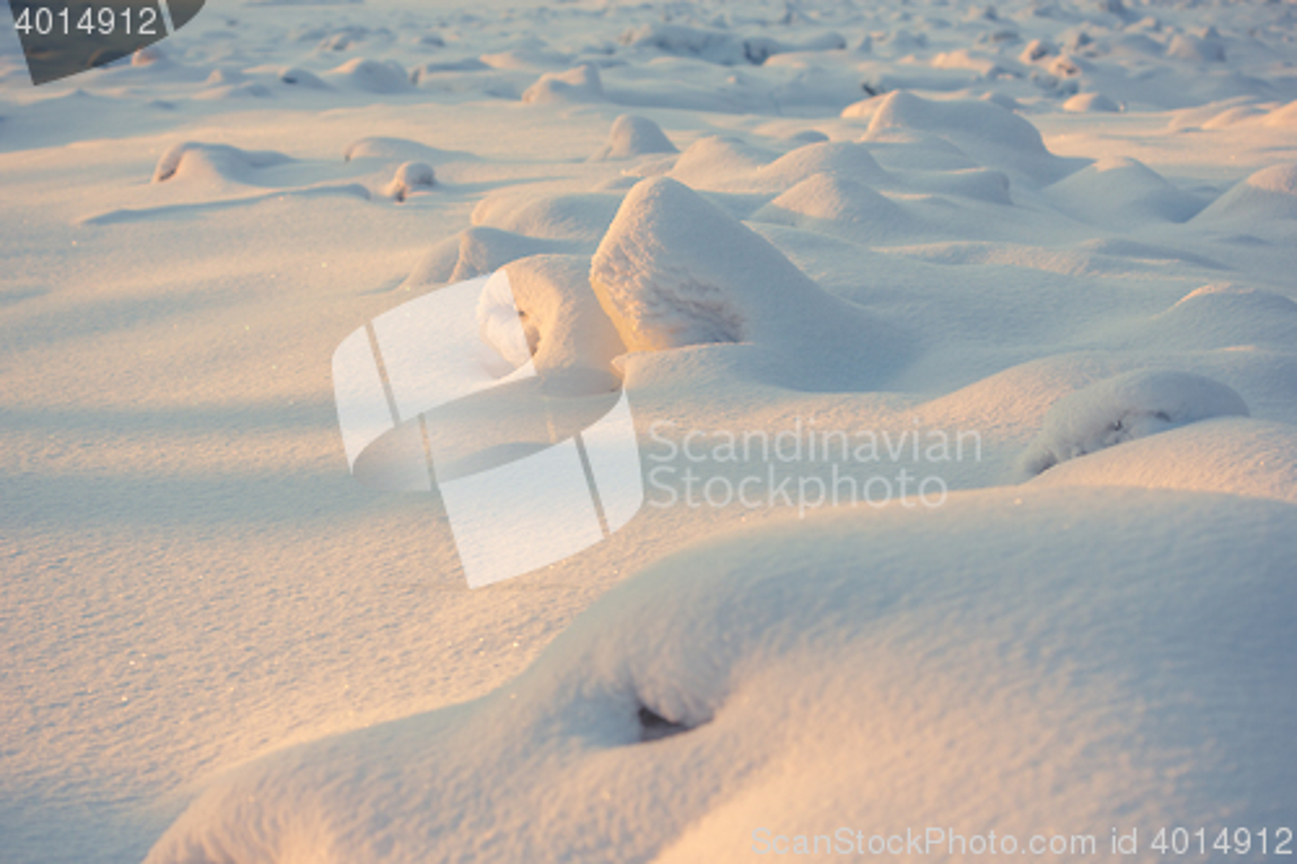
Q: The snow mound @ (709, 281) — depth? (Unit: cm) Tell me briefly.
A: 286 cm.
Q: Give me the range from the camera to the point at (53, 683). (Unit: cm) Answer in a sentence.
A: I'd say 200 cm.
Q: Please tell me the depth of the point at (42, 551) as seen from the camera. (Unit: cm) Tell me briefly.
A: Estimated at 234 cm.
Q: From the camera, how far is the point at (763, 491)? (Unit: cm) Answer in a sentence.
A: Its depth is about 238 cm.
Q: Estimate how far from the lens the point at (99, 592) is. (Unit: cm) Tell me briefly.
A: 221 cm, roughly.
